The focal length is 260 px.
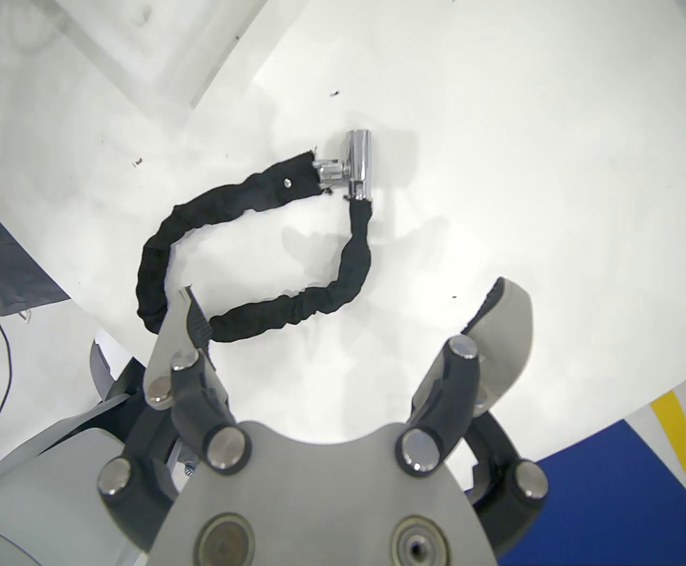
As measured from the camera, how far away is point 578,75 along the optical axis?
166 millimetres

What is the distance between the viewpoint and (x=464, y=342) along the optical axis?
0.080 meters

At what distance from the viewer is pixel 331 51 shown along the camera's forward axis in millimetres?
185

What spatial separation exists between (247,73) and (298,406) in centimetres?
32.6

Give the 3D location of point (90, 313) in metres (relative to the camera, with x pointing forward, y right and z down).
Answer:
(0.296, -0.294, 0.052)

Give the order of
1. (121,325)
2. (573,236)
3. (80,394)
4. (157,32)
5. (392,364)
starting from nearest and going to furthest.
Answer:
1. (157,32)
2. (573,236)
3. (392,364)
4. (121,325)
5. (80,394)

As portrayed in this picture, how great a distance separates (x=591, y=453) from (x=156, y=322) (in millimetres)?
476

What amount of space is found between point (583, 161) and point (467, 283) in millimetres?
128

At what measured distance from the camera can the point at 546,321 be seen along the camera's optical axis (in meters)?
0.223

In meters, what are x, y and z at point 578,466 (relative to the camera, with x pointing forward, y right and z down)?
(0.240, 0.257, 0.207)

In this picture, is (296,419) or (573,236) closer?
(573,236)

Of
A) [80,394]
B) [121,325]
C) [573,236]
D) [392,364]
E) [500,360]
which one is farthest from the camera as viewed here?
[80,394]

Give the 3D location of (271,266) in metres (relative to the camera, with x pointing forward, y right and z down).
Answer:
(0.244, -0.060, -0.004)

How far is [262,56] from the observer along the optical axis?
0.192 metres

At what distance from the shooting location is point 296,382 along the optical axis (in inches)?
11.09

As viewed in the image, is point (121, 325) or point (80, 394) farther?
point (80, 394)

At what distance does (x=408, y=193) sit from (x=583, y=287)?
17.5 cm

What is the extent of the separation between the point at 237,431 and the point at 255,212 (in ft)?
0.654

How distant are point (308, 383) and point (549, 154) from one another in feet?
0.990

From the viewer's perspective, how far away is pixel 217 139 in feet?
0.706

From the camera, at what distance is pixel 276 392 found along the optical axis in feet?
0.951

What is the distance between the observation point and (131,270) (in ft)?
0.879
